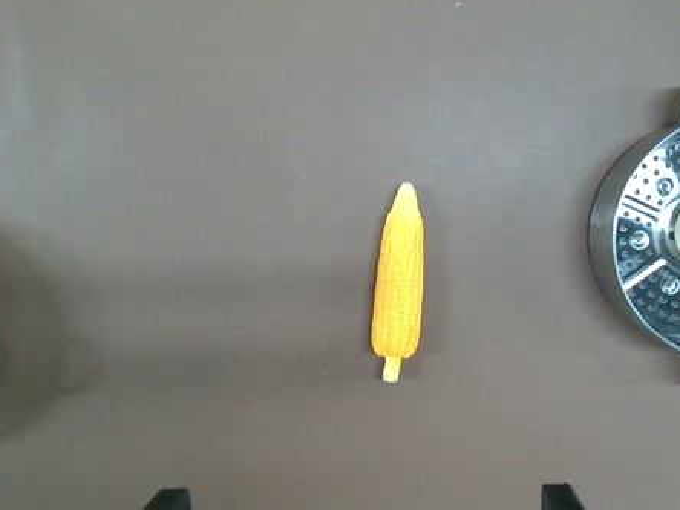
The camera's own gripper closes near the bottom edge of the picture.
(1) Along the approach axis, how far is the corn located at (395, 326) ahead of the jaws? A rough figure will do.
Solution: ~17 inches
